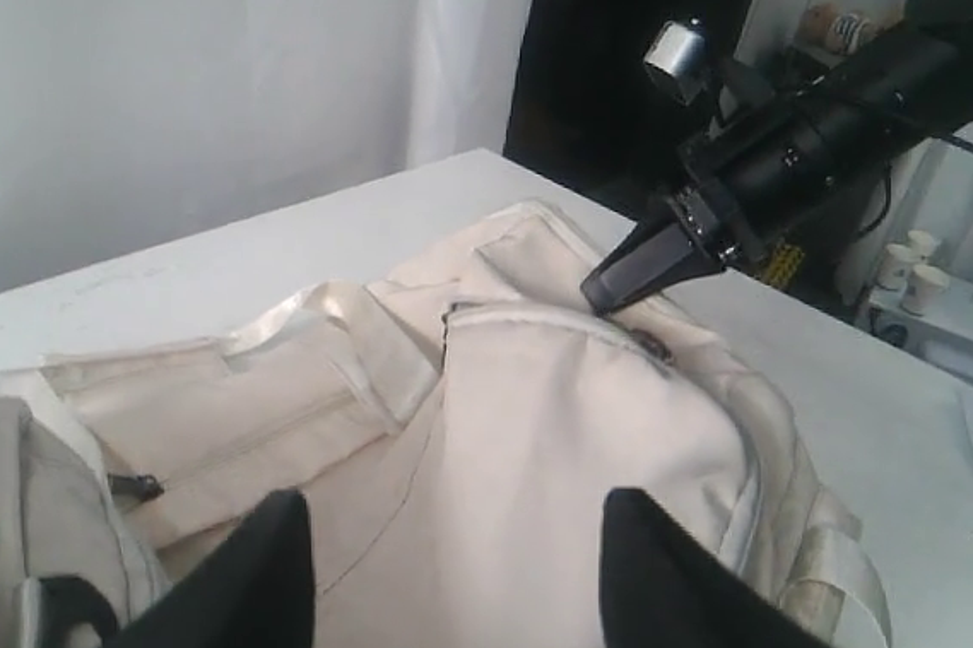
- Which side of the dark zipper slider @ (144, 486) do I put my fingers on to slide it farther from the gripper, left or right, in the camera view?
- Right.
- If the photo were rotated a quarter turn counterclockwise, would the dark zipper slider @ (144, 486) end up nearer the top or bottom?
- Bottom.
